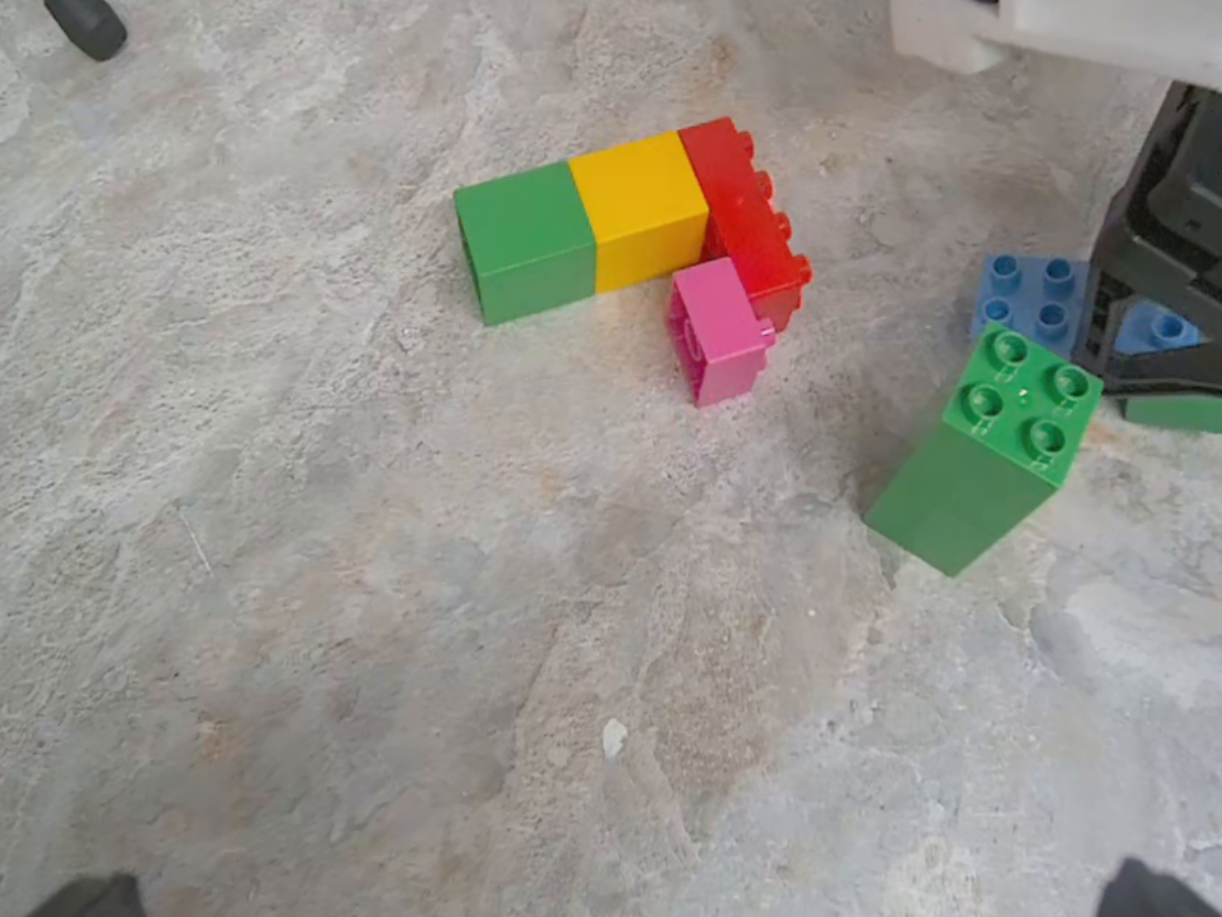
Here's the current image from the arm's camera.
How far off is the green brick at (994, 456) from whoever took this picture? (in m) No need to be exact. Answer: around 0.24 metres
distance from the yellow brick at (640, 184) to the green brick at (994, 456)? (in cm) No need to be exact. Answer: around 14 centimetres
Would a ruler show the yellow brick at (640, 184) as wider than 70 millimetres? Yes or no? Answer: no
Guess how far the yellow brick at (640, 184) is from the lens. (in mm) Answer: around 322 millimetres
